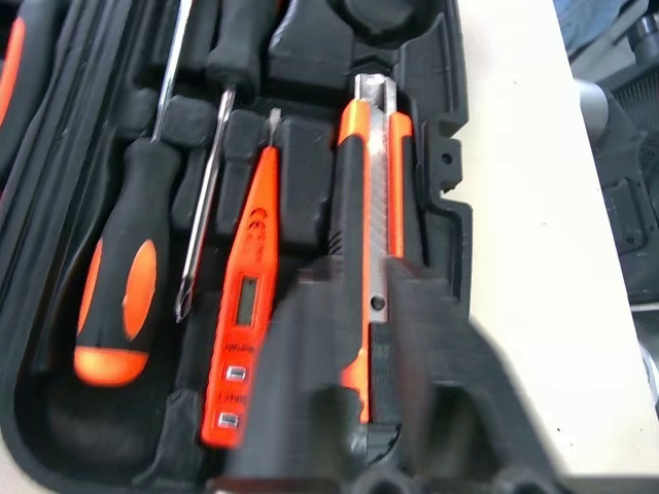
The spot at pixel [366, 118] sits 6.3 in from the camera.
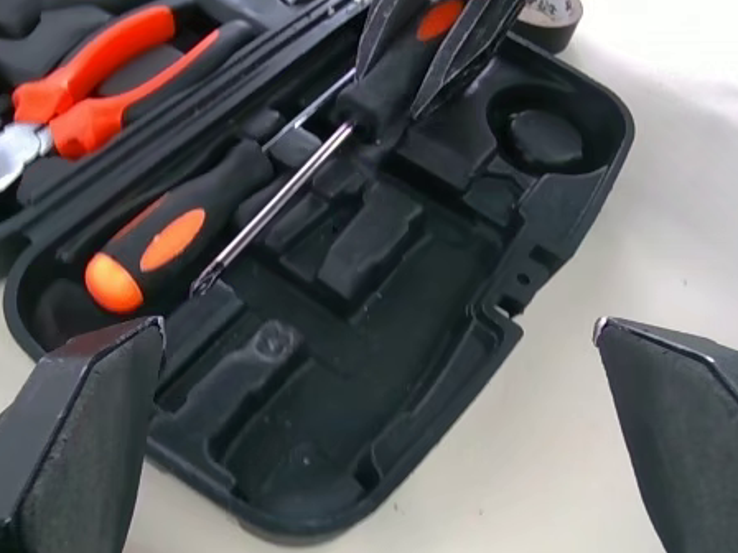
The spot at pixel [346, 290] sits 8.8 in from the camera.
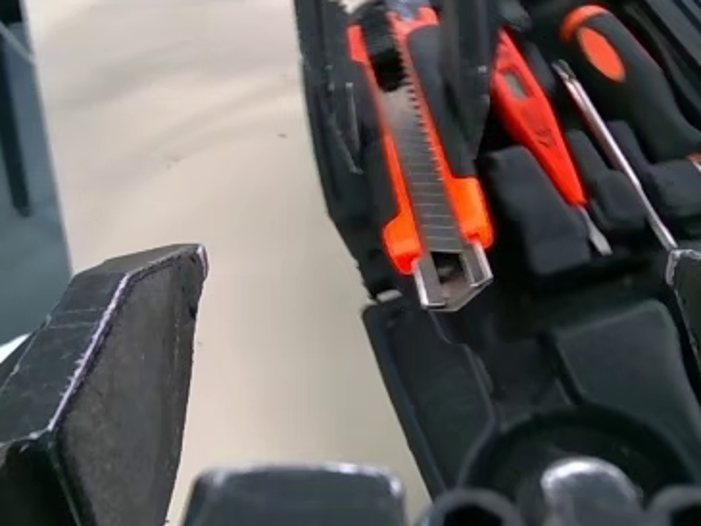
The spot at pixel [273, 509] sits 2.1 in from the camera.
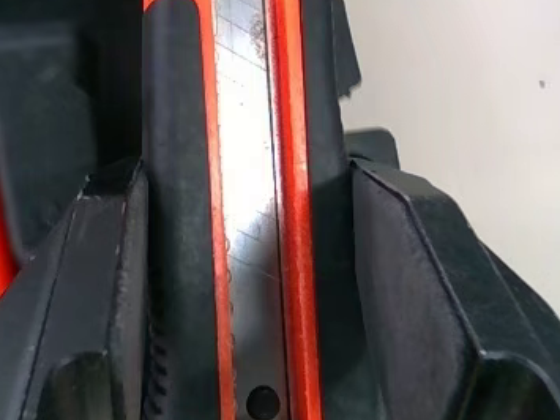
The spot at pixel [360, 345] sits 3.5 in from the camera.
